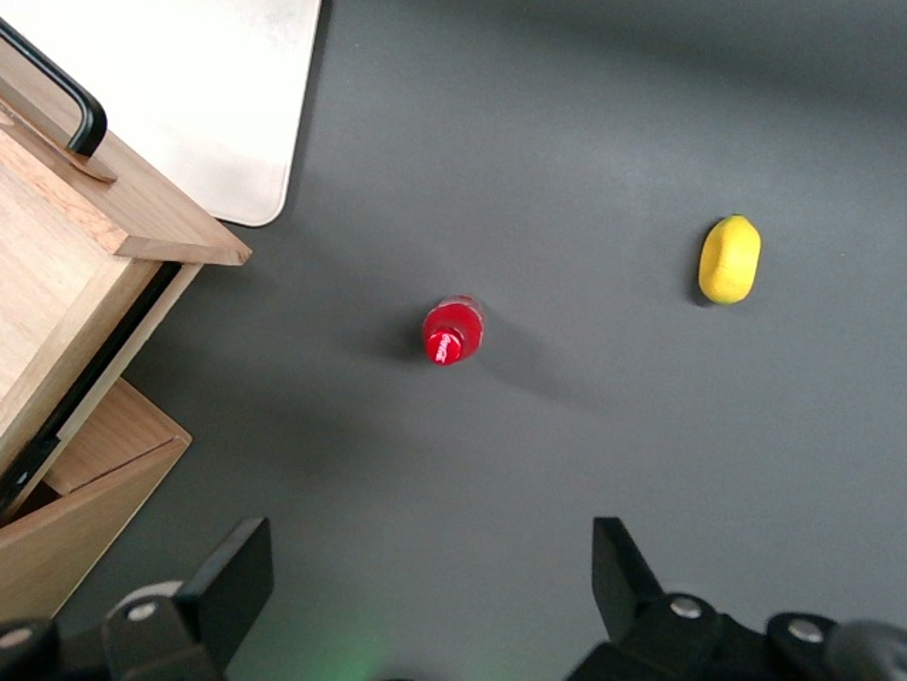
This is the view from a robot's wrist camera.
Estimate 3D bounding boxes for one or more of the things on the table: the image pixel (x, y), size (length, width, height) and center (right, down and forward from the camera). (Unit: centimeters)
1. red bottle: [452, 331], [4.8, 4.0, 19.1], [0.3, -1.8, 49.4] cm
2. yellow lemon: [730, 253], [8.3, 4.4, 5.1], [26.6, -7.9, 53.2] cm

